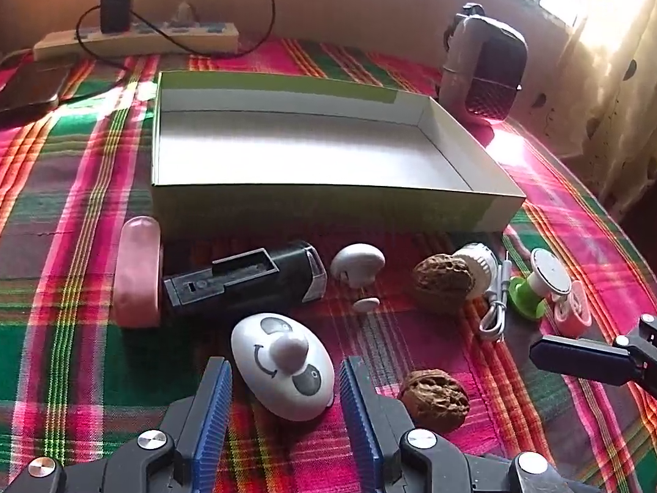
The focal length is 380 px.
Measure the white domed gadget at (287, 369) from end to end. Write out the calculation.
Actual span: about 4.4 cm
Endpoints: (254, 315), (316, 417)
Span in pixels = sqrt((316 - 254)^2 + (417 - 315)^2) = 119 px
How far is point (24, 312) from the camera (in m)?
0.140
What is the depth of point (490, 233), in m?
0.241
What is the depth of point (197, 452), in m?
0.075
